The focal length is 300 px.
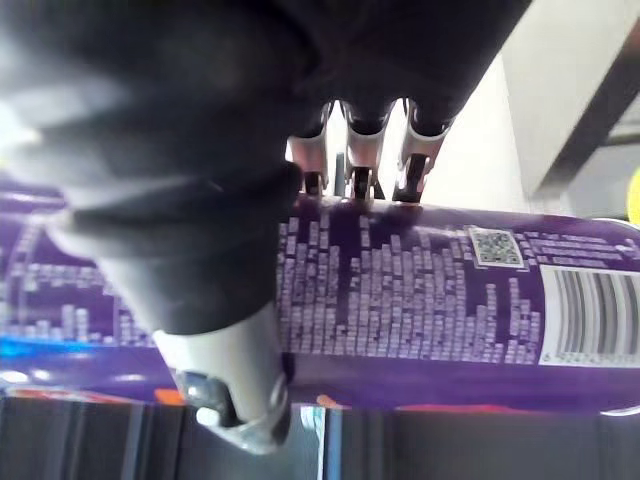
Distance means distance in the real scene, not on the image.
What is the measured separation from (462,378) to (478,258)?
0.118 feet

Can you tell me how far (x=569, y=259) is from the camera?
3.82 inches

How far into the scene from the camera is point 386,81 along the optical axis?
6.8cm

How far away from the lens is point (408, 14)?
0.055m

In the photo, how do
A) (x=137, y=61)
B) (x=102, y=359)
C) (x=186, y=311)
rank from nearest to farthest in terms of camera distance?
(x=137, y=61), (x=186, y=311), (x=102, y=359)

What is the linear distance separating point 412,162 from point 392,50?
0.066 metres

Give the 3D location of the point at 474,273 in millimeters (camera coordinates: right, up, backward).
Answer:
(48, -7, -91)

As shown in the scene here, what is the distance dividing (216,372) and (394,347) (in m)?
0.048

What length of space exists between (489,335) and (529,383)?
20mm

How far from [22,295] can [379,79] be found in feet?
0.338

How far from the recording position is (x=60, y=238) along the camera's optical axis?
2.00 inches

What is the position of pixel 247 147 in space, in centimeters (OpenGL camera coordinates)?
(-1.0, 1.7, -4.9)

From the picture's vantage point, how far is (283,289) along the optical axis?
8.5 cm

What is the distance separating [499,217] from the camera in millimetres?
111

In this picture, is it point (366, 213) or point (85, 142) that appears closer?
point (85, 142)

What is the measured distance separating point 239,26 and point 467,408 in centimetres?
11.1

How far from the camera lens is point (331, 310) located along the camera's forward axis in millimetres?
84

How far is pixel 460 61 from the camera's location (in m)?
0.069

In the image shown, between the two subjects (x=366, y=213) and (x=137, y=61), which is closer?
(x=137, y=61)

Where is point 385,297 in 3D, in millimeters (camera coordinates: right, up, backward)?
(21, -13, -86)

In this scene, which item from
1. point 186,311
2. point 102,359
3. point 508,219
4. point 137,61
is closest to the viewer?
point 137,61

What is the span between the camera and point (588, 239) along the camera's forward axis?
4.11 inches

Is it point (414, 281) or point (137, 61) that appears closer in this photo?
point (137, 61)
